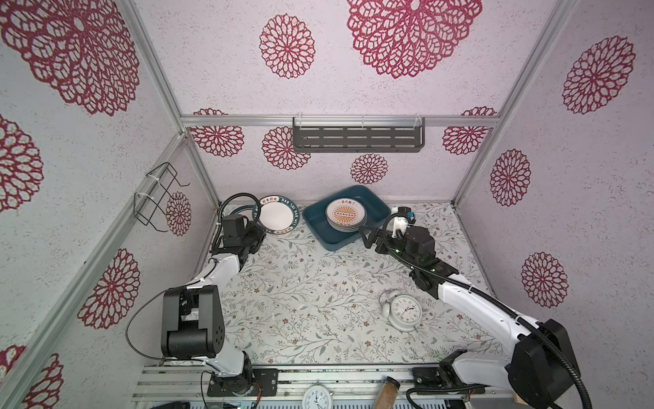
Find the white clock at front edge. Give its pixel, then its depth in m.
(317, 396), 0.702 m
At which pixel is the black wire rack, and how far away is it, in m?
(149, 207), 0.773 m
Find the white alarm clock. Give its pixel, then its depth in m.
(403, 312), 0.851 m
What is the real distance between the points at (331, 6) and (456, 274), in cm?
79.5
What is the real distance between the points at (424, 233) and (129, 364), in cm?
89.7
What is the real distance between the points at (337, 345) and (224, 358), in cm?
37.9
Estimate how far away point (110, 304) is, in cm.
66.5
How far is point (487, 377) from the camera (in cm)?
54.8
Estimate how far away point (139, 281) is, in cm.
76.8
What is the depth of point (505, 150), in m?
0.955
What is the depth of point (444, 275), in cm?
58.6
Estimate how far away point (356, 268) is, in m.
1.013
